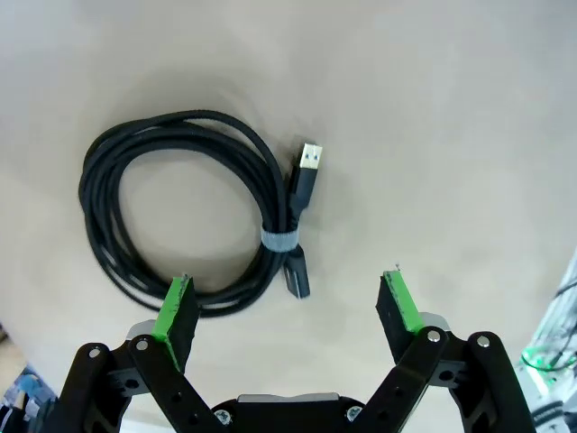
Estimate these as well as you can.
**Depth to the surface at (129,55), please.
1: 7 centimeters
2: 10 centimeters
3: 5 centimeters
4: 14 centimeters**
4: 14 centimeters

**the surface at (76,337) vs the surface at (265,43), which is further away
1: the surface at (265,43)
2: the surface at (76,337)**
2: the surface at (76,337)

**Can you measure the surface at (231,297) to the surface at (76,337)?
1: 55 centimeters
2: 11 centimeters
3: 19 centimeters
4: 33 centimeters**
3: 19 centimeters

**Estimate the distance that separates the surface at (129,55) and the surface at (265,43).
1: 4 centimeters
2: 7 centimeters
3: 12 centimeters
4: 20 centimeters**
2: 7 centimeters

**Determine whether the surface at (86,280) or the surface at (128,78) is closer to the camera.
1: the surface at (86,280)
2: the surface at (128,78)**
2: the surface at (128,78)

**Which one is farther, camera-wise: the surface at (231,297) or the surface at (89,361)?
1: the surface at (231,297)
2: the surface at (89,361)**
1: the surface at (231,297)

